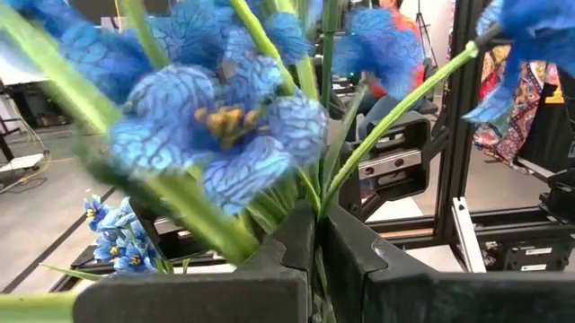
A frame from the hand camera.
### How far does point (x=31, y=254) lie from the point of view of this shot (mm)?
2078 millimetres

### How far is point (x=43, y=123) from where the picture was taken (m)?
4.222 metres

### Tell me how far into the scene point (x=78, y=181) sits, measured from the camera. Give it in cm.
312.6 centimetres

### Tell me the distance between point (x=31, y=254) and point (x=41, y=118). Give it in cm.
305.6 centimetres

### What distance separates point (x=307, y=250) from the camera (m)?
0.067 metres

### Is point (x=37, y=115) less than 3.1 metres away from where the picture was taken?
no

